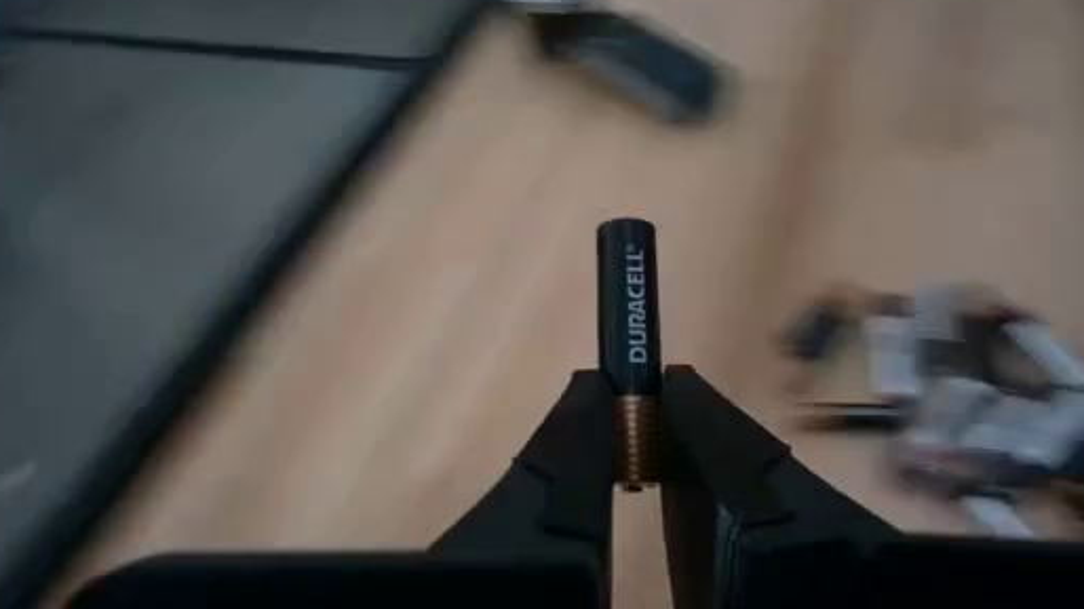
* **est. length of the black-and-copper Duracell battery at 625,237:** 1.6 inches
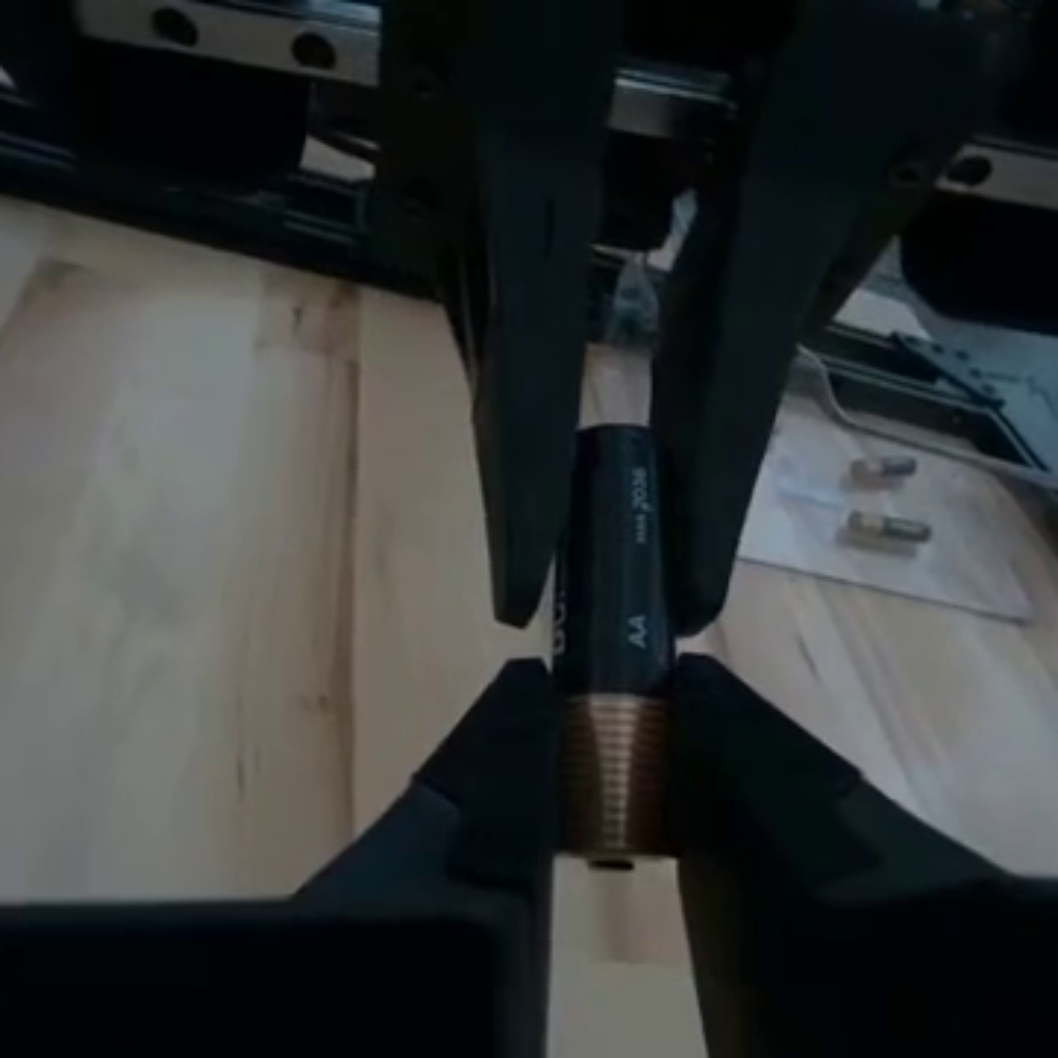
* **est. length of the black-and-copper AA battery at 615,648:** 2.0 inches
